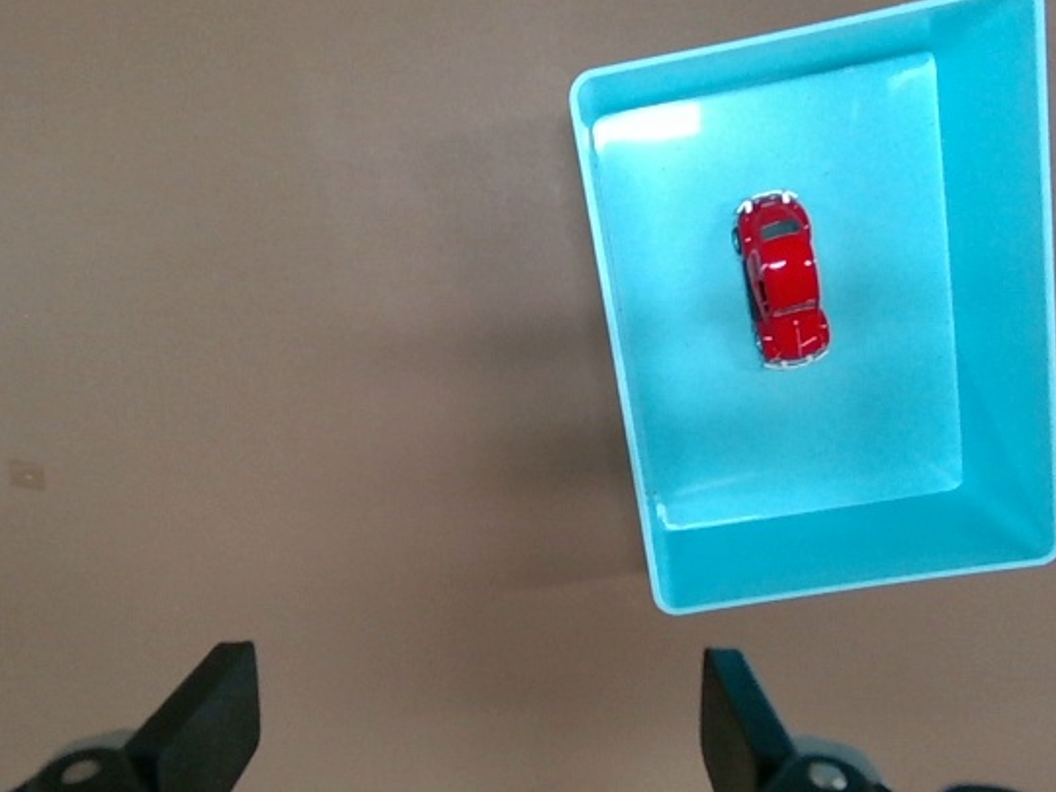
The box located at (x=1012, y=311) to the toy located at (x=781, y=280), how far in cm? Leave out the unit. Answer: 13.3
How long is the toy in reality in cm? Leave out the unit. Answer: 11.1
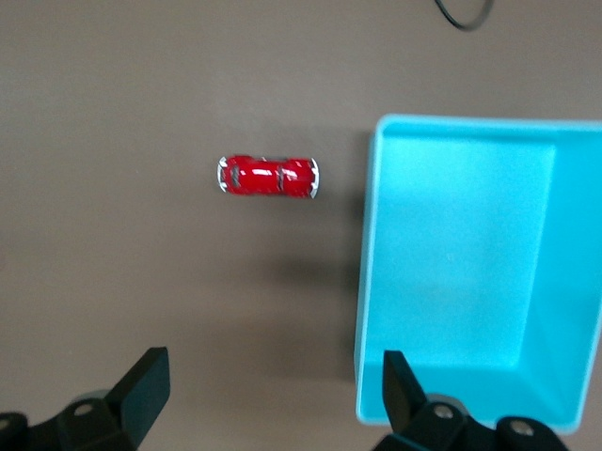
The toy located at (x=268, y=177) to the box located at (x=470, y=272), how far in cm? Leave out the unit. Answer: 28.0
